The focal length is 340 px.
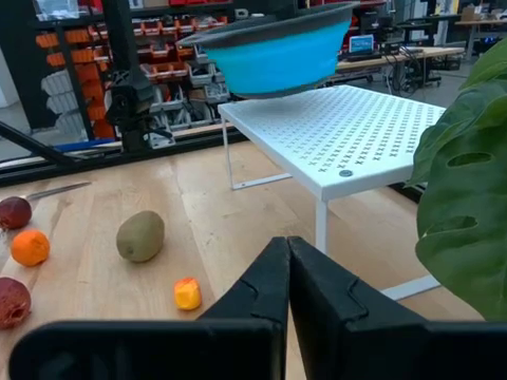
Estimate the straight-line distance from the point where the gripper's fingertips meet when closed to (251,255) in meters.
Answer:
0.292

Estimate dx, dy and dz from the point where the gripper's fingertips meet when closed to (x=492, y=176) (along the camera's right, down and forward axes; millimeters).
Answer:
(102, -25, 49)

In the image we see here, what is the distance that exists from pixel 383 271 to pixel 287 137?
169 mm

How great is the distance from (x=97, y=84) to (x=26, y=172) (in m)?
2.089

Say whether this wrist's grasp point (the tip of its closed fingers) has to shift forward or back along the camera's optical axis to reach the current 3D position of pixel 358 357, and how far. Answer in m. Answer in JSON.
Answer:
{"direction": "back", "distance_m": 0.058}

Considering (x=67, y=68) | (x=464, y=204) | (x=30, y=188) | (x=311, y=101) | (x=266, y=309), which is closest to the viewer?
(x=266, y=309)

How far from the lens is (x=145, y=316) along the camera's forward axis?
0.323m

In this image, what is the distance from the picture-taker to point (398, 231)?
411 mm

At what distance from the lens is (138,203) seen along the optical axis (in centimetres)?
54.5

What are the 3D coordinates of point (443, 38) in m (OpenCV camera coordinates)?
(2.910, -2.312, 5.171)

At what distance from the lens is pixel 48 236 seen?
47.4 cm

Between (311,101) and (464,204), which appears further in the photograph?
(311,101)

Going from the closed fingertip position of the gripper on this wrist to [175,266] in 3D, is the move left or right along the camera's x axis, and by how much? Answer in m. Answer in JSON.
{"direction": "left", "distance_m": 0.099}

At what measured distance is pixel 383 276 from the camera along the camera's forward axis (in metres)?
0.343

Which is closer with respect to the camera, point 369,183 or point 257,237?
point 369,183

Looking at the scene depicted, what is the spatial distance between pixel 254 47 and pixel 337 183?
6.83 inches

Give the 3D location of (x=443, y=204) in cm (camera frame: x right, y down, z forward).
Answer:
(9.7, 0.8, 17.2)

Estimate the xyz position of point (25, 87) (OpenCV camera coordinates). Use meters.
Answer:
(-2.447, -1.090, 3.603)

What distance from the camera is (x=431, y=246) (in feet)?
0.540

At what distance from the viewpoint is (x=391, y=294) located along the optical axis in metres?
0.318

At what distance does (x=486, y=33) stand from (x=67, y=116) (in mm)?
6278

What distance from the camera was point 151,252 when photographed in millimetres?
396

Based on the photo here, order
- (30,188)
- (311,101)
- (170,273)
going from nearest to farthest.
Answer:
(170,273) → (311,101) → (30,188)

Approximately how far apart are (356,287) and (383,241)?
1.160ft

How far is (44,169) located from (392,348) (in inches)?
30.41

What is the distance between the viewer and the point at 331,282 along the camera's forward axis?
7.2 cm

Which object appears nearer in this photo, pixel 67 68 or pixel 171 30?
pixel 171 30
